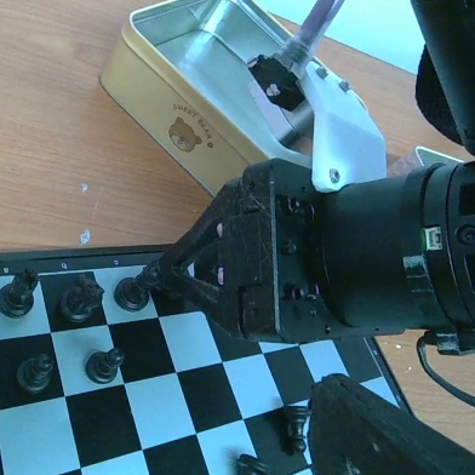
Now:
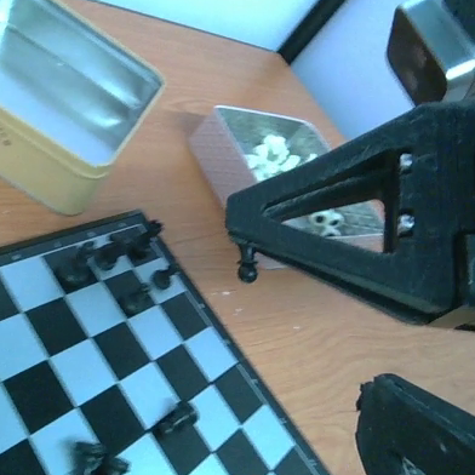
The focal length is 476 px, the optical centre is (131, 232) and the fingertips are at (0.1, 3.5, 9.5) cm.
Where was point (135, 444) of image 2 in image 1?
[296, 474]
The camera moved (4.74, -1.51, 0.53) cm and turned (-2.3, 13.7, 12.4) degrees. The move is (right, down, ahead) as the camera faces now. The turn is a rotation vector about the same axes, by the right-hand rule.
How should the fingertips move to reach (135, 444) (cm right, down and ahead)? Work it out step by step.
Same point in image 1: (296, 474)
Lens distortion: small
Without the rotation = (296, 474) rotated by (2.3, -13.7, -12.4) degrees = (217, 411)
Disparity in x = 217 - 135 = 82 px
Pixels from centre = 217 - 131 = 86 px
Depth = (focal length · move right - pixels from centre · move ahead) / disparity = (476 · 4.74 - 86 · 0.53) / 82 = (2256.24 - 45.58) / 82 = 2210.66 / 82 = 27.0 cm
Right of the camera = (x - centre x) · depth / focal length = (135 - 131) · 27.0 / 476 = 0.2 cm
Down from the camera = (y - centre y) · depth / focal length = (444 - 232) · 27.0 / 476 = 12.0 cm
From the fingertips = (right, down, depth) - fingertips = (0.2, 12.0, 27.0) - (0.1, 3.5, 9.5) = (0.1, 8.5, 17.5) cm
Between the fingers? no
